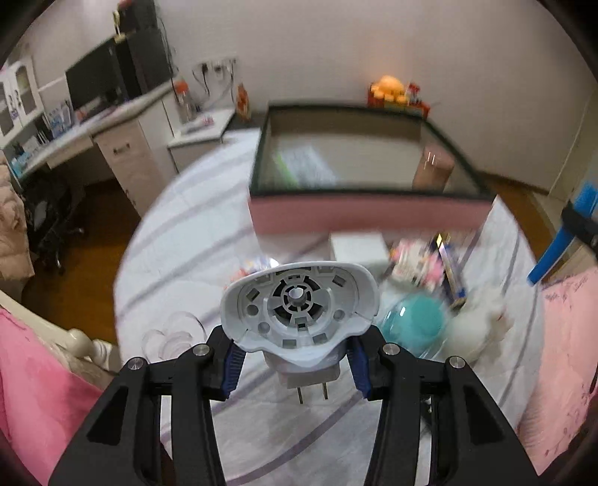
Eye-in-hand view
Estimate depth: point (407, 325).
(1) 9.3 cm
(2) 3.6 cm
(3) 5.8 cm
(4) 14.8 cm

4

please estimate depth for the teal ball at (415, 323)
(1) 7.3 cm
(2) 14.8 cm

2

Determine whether the white plug-in gadget at (299, 310) is located at a distance greater than 14 cm from the camera.
(1) No
(2) Yes

1

Checking: how far is point (254, 183) from my camera right now?
(1) 33.6 cm
(2) 55.0 cm
(3) 20.5 cm
(4) 90.1 cm

3

